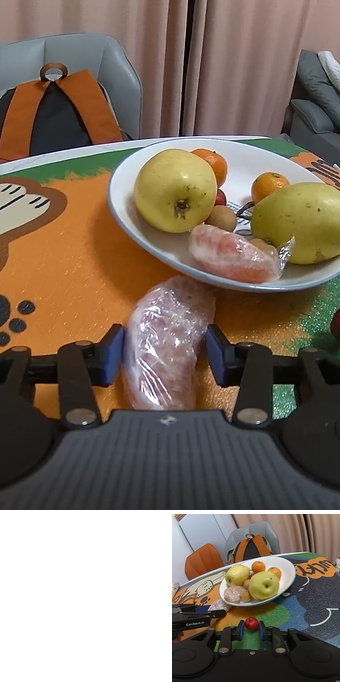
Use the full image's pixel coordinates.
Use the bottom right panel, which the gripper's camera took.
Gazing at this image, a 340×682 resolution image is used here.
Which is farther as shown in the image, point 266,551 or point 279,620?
point 266,551

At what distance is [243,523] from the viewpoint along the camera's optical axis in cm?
108.4

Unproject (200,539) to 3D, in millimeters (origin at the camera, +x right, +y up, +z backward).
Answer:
(-666, 709, -860)

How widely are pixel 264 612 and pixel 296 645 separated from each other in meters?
0.144

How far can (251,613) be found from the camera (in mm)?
213

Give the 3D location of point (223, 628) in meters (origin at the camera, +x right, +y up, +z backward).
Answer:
(-0.076, -0.070, -0.207)

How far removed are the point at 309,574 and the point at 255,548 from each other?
0.484m

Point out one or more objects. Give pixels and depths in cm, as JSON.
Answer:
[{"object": "small red fruit", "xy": [252, 623], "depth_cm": 14.1}, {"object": "orange chair", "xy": [203, 559], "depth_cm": 94.1}, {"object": "white plate", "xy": [287, 568], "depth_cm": 23.9}]

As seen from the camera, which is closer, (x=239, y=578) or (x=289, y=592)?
(x=289, y=592)

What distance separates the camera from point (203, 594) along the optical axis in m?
0.349

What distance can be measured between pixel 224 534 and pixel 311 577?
39.79 inches

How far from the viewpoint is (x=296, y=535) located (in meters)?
1.104

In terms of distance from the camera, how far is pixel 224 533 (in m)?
0.830

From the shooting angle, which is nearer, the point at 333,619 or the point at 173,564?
the point at 333,619

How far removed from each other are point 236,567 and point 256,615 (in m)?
0.136

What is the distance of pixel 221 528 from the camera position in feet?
2.570

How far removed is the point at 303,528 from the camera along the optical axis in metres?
0.977

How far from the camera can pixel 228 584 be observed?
0.839ft
